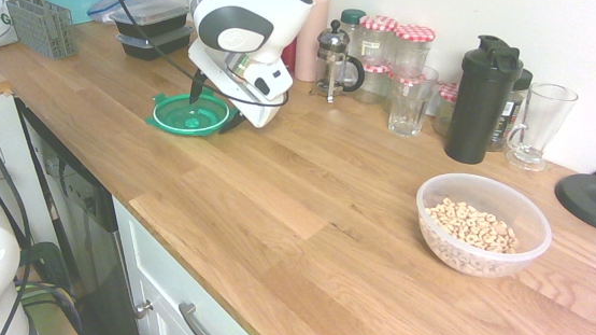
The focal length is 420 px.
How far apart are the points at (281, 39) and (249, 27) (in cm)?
7.9
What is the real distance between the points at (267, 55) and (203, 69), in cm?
15.4
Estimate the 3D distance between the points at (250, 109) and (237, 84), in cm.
5.0
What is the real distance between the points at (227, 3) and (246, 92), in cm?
20.7
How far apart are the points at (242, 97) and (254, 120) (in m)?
0.05
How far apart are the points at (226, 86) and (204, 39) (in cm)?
17.4
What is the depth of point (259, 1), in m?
0.59
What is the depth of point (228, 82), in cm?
75.6
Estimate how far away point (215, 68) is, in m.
0.76
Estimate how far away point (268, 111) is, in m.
0.72
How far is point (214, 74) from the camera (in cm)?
76.8
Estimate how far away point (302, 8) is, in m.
0.61
